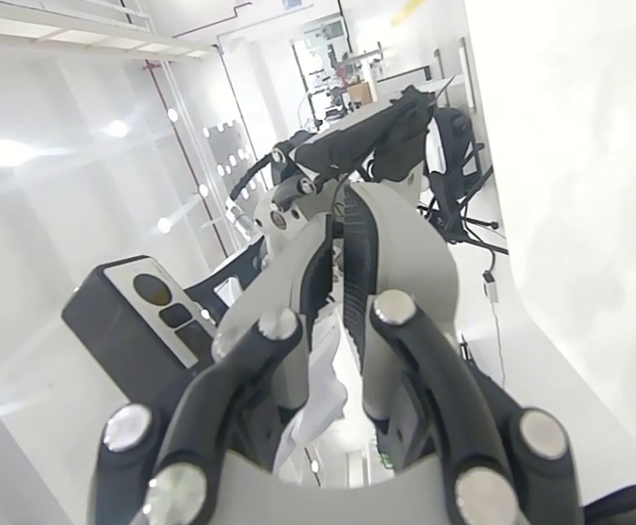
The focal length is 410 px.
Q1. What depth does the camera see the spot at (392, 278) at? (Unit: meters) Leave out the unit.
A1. 0.097

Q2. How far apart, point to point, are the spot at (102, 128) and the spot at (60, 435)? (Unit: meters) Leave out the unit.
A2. 3.592

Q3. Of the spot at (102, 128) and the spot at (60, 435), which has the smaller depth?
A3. spot at (60, 435)

